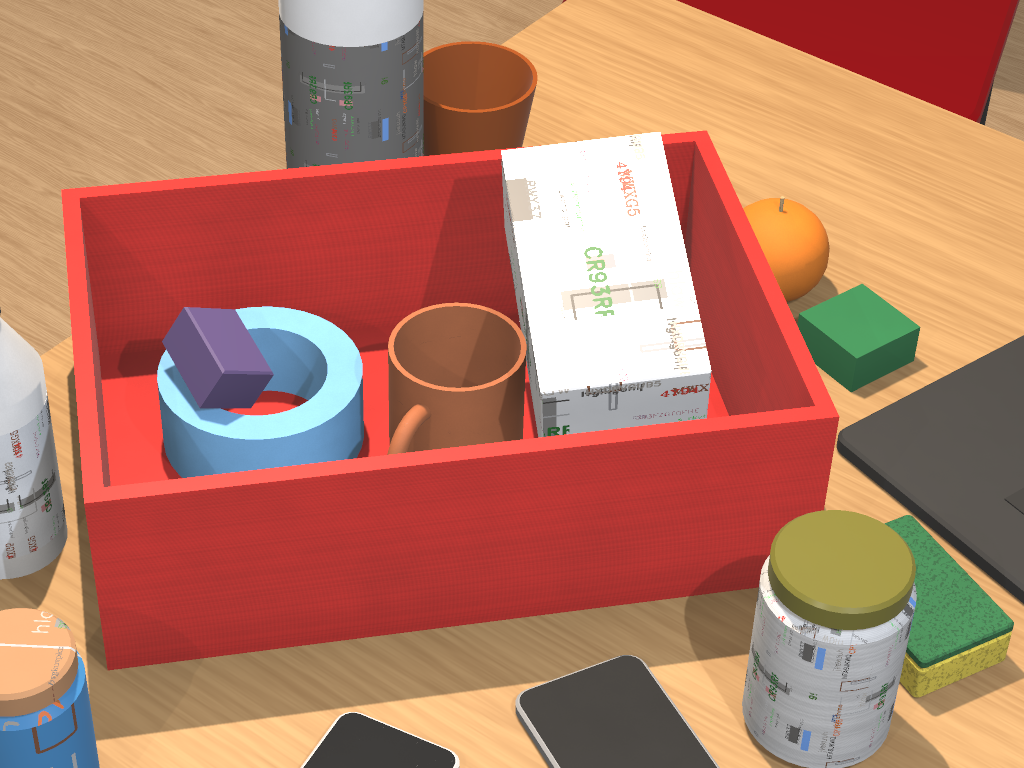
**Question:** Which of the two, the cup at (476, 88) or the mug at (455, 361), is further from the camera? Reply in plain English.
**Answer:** Of the cup at (476, 88) and the mug at (455, 361), the more remote from the camera is the cup.

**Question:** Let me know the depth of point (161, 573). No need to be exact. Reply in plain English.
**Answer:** The photo places point (161, 573) at a depth of 1.10 meters.

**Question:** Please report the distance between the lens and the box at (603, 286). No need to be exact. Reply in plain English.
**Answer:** The camera sees the box at (603, 286) at a depth of 1.15 meters.

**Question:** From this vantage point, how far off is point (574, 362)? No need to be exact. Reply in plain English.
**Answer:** Point (574, 362) lies at roughly 1.12 meters from the camera.

